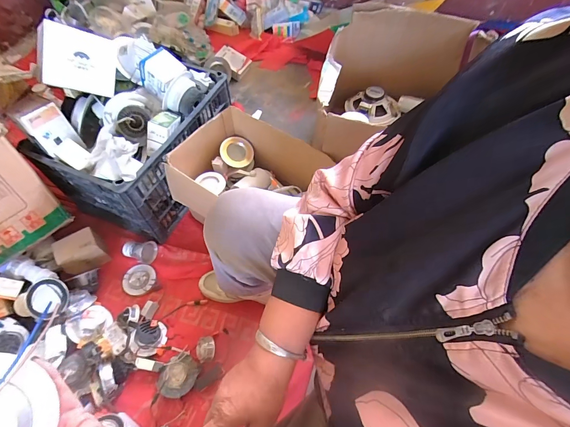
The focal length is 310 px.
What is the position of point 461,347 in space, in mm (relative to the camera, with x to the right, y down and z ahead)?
(109, 83, 193)

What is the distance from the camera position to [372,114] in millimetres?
1071

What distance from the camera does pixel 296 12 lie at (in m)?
1.540

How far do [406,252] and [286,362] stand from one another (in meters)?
0.193

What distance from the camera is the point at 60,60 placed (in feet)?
2.375

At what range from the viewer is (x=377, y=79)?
1025 mm

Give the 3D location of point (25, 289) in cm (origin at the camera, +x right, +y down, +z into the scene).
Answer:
(-66.6, 19.5, 80.3)

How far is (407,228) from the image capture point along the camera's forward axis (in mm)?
238

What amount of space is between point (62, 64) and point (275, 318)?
30.95 inches

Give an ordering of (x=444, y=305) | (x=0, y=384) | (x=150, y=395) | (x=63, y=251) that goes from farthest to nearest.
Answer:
1. (x=63, y=251)
2. (x=150, y=395)
3. (x=0, y=384)
4. (x=444, y=305)

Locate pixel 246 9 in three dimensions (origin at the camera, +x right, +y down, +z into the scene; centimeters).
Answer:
(-19.7, -104.5, 160.0)

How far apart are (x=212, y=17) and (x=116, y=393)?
1744mm

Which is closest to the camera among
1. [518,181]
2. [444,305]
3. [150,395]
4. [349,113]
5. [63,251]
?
[518,181]

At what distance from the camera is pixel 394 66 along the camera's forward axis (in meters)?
0.983

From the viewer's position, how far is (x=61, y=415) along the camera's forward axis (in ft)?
0.847

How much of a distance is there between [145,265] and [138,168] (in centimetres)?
29.9

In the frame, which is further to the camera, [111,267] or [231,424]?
[111,267]

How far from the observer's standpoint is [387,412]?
0.768ft

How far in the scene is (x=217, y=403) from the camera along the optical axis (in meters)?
0.334

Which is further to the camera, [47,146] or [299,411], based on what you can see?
[47,146]

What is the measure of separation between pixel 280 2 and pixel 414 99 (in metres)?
0.879

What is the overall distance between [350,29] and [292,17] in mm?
722

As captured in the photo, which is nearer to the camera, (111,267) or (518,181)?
(518,181)
